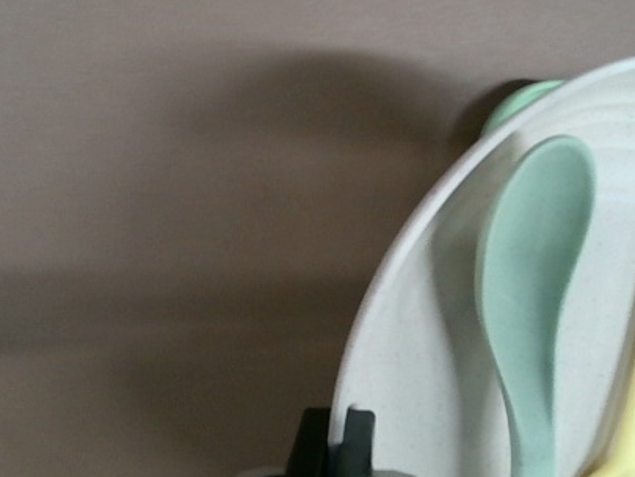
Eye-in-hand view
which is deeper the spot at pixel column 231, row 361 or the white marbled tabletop No white marbled tabletop visible
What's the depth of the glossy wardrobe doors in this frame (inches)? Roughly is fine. No glossy wardrobe doors in this image
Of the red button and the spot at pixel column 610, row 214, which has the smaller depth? Not in view
